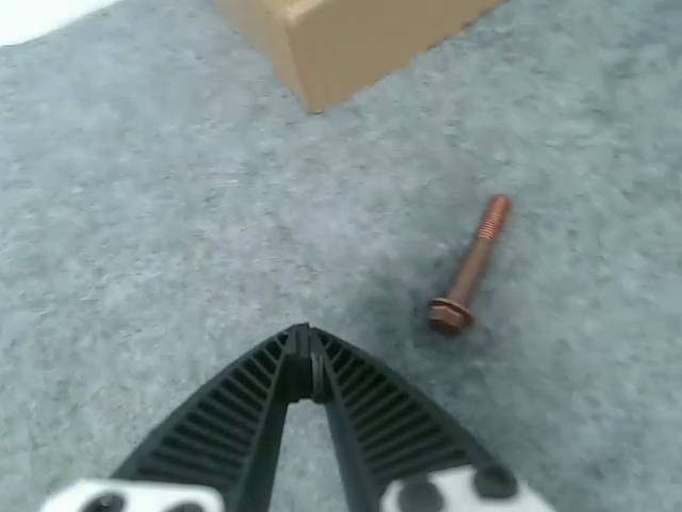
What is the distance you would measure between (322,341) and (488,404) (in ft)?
0.366

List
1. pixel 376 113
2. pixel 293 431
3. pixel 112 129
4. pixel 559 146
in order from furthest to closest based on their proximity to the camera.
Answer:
1. pixel 112 129
2. pixel 376 113
3. pixel 559 146
4. pixel 293 431

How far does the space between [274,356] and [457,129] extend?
0.632 feet

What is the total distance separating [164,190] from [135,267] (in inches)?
1.98

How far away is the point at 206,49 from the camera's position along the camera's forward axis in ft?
1.104

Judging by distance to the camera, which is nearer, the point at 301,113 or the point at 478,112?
the point at 478,112

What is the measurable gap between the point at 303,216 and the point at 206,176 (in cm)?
6.9

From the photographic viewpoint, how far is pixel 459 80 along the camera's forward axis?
0.929 ft

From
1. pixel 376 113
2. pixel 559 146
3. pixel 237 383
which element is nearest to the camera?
pixel 237 383

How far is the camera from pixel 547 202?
0.784 feet

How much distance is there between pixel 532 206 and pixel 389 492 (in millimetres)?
196

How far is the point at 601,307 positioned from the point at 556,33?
0.562 ft

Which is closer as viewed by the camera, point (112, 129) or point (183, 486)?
point (183, 486)

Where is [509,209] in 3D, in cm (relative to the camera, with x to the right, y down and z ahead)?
(8.5, -2.3, 24.0)

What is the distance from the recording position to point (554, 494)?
7.36 inches

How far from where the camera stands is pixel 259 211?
10.50 inches

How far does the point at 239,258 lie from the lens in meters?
0.256

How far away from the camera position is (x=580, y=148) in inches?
9.79

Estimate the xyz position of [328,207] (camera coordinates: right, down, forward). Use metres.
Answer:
(-0.006, -0.026, 0.260)

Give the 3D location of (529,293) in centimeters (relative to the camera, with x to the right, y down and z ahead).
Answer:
(8.7, 1.7, 22.1)

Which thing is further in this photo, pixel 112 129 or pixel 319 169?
pixel 112 129

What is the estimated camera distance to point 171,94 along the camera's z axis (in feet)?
1.056

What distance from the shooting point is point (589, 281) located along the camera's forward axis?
21.9cm
